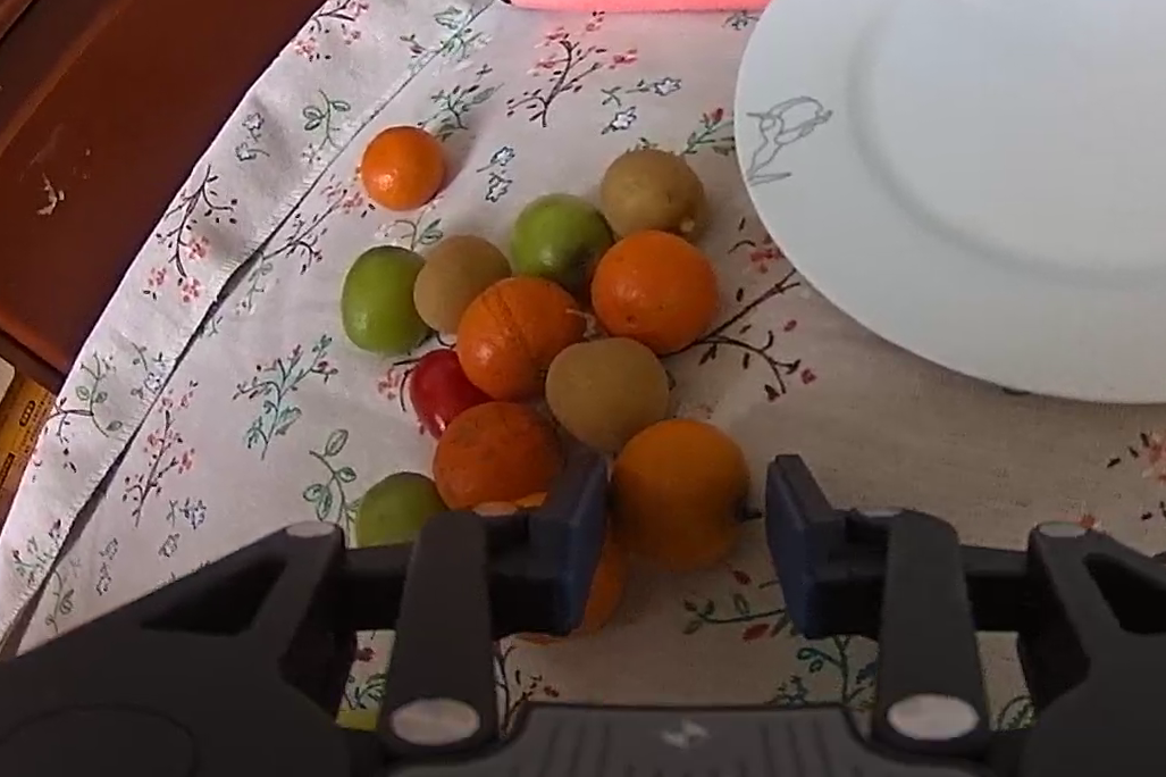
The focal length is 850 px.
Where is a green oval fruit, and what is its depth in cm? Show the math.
Location: (382, 317)
Endpoints: (378, 245), (387, 353)
Span in pixels = √((387 − 378)² + (353 − 245)²) = 108 px
Actual span ≈ 3.3 cm
Distance from the camera = focal length × actual span / span in pixels = 850 × 3.3 / 108 = 26.0 cm
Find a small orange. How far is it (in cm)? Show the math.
Location: (652, 282)
Endpoints: (598, 265), (715, 315)
Span in pixels = √((715 − 598)² + (315 − 265)²) = 127 px
Actual span ≈ 3.1 cm
Distance from the camera = focal length × actual span / span in pixels = 850 × 3.1 / 127 = 20.7 cm
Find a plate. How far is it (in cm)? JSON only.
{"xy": [1081, 123], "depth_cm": 19.8}
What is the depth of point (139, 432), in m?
0.306
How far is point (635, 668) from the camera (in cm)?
16.9
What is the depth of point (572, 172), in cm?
27.2
